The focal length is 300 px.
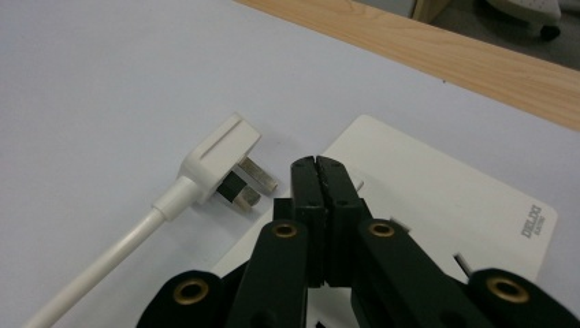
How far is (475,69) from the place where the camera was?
0.23 metres

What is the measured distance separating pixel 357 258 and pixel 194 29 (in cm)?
23.6

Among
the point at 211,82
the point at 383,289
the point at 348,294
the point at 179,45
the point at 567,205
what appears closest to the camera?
the point at 383,289

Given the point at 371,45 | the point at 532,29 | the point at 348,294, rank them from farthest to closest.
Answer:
the point at 532,29 → the point at 371,45 → the point at 348,294

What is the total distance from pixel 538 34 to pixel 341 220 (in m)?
1.70

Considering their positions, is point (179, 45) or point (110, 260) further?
point (179, 45)

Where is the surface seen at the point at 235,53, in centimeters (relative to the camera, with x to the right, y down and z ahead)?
(-3.9, -8.1, 21.8)

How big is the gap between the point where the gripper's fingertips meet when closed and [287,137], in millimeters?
60

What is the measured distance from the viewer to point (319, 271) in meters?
0.08

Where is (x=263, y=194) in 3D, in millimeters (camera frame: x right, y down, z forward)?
(-13, 15, 145)

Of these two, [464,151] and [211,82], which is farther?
[211,82]

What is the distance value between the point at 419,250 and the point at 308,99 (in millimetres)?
138

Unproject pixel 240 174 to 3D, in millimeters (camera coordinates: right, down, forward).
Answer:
(-24, 5, 144)

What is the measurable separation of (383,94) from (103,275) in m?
0.17

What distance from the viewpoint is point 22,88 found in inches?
8.17

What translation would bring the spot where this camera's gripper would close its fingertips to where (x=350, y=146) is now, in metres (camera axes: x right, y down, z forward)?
(0.018, -0.014, 0.017)

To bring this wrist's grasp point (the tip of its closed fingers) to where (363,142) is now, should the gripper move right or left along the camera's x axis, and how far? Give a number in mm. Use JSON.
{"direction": "right", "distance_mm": 23}

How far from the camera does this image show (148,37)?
0.24 meters

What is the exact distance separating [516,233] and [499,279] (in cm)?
6.3

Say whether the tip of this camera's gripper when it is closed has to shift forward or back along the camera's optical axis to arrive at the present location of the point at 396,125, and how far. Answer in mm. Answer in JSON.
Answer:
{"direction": "forward", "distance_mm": 57}

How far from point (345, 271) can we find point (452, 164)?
7.5 centimetres

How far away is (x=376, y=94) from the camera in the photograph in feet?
0.61

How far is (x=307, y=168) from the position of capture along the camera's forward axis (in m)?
0.10

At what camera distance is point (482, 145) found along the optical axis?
0.16 metres

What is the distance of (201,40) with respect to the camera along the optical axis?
0.23 meters

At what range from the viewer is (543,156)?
0.497 ft
